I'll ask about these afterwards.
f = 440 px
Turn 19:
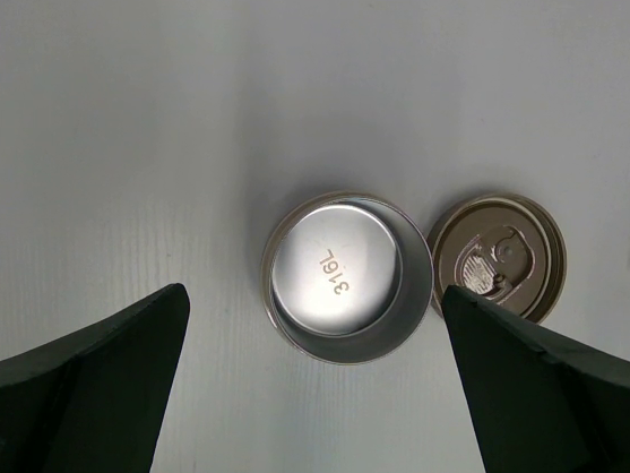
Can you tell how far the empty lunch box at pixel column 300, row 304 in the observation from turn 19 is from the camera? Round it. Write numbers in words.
Thirty-two centimetres

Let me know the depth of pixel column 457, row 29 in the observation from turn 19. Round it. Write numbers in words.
Thirty-three centimetres

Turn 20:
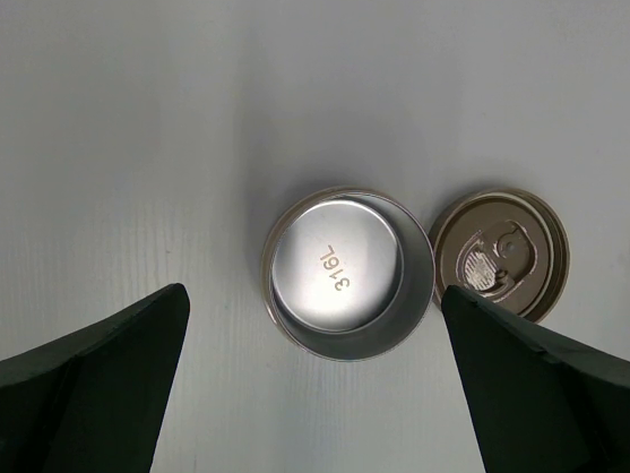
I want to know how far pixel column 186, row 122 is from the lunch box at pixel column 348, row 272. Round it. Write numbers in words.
Sixteen centimetres

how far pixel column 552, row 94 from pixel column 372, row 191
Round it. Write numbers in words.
Eighteen centimetres

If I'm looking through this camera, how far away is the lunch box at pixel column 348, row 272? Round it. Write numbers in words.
Thirty-three centimetres

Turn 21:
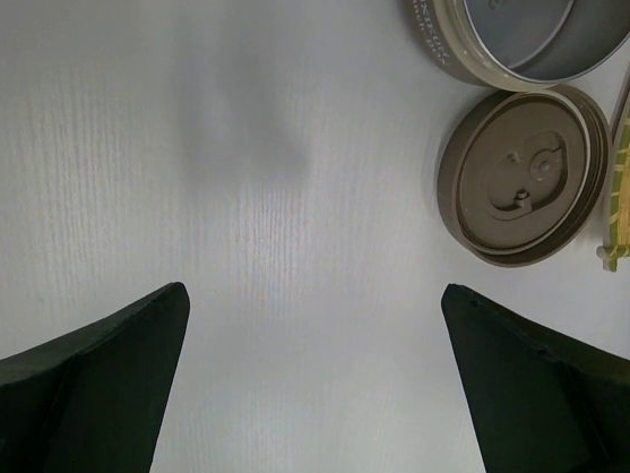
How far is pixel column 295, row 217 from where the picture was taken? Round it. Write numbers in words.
Twenty-six centimetres

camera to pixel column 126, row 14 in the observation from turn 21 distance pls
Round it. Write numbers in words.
Twenty centimetres

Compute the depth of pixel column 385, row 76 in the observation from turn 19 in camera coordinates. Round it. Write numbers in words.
Thirty-three centimetres

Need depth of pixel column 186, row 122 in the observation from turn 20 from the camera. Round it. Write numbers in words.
Thirty-one centimetres

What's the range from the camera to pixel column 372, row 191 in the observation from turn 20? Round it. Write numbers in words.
Twenty-nine centimetres

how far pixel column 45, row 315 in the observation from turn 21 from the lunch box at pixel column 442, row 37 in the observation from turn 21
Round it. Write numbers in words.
Twenty-five centimetres

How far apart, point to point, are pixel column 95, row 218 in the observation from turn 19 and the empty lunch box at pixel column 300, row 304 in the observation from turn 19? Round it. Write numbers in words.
Fifteen centimetres

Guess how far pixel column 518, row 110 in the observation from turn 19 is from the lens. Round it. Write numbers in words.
Thirty-five centimetres

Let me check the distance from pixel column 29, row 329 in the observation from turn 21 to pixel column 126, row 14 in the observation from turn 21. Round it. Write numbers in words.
Seventeen centimetres

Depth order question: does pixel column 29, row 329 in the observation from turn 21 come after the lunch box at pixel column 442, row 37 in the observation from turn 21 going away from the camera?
Yes

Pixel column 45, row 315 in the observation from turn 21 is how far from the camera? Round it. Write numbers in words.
Twenty-four centimetres

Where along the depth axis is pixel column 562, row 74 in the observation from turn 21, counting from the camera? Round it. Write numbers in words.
Twenty-two centimetres

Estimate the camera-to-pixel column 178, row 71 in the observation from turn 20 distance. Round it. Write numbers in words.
Thirty centimetres

